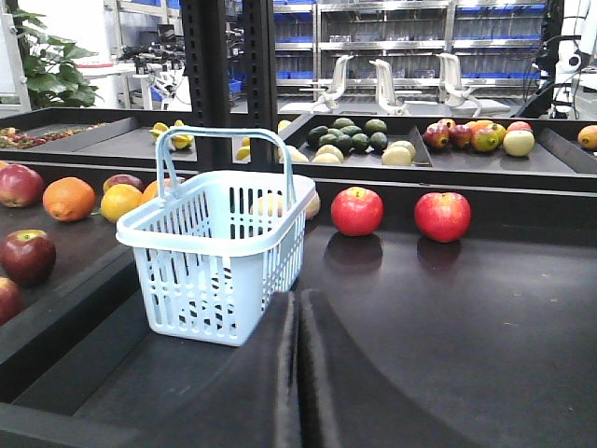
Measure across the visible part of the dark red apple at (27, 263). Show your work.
Real size ≈ 8.4 cm
Opposite edges: (27, 230), (27, 286)
Apparent size = 286 - 230 = 56 px
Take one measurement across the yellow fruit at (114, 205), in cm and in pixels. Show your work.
Real size ≈ 8.1 cm
Opposite edges: (104, 217), (133, 187)
Apparent size = √((133 - 104)² + (217 - 187)²) = 42 px
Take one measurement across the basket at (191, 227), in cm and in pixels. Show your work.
Real size ≈ 25.6 cm
Opposite edges: (125, 214), (302, 249)
Apparent size = √((302 - 125)² + (249 - 214)²) = 180 px
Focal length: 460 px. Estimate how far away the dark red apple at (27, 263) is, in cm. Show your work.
Depth = focal length × real size / apparent size = 460 × 8.4 / 56 = 69.0 cm
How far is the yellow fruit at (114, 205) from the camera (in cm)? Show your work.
Depth = focal length × real size / apparent size = 460 × 8.1 / 42 = 88.7 cm
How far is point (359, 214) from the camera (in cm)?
82.9
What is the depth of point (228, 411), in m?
0.068
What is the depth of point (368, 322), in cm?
61.0
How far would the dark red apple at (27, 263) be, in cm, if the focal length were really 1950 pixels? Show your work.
Depth = focal length × real size / apparent size = 1950 × 8.4 / 56 = 292.5 cm
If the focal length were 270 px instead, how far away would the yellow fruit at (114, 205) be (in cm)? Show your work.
Depth = focal length × real size / apparent size = 270 × 8.1 / 42 = 52.1 cm
